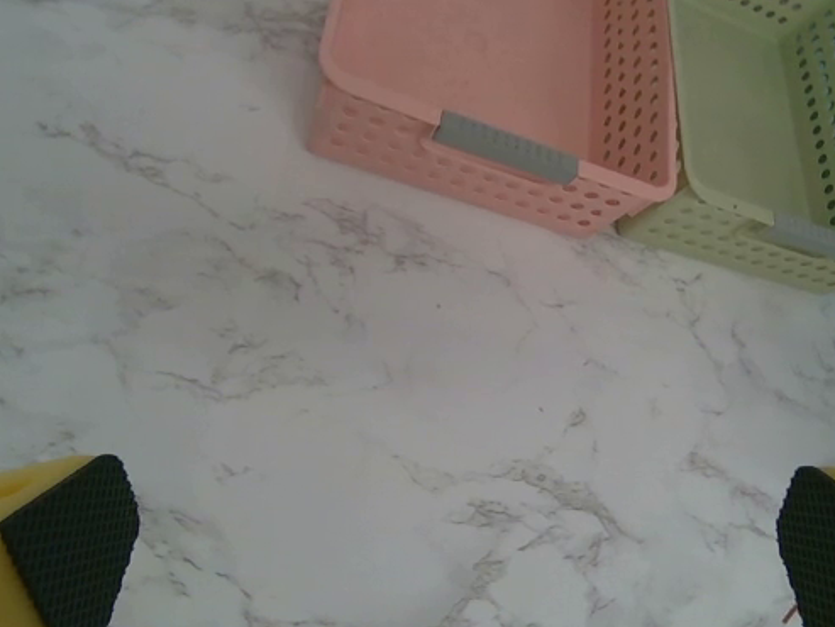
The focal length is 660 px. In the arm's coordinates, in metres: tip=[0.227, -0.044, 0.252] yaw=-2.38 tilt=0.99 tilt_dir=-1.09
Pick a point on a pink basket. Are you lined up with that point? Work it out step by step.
Pink basket: at (497, 56)
Where the gripper would land, going straight down: (255, 556)
Offset right in the picture ~ 0.123 m
Offset up in the picture ~ 0.336 m
Picture right, in the arm's axes = (cos(yaw), sin(yaw)) = (cos(-2.38), sin(-2.38)) = (-0.724, -0.690)
Picture up, in the arm's axes = (-sin(yaw), cos(yaw)) = (0.690, -0.724)
Move = offset right * picture right + offset up * picture up = 0.123 * (-0.724, -0.690) + 0.336 * (0.690, -0.724) = (0.143, -0.328) m
Goal = tip + move = (0.227, -0.044) + (0.143, -0.328) = (0.370, -0.372) m
Length of the move = sqrt(0.143**2 + (-0.328)**2) = 0.358 m
Lined up (within 0.02 m)? 0.358 >= 0.02, so no
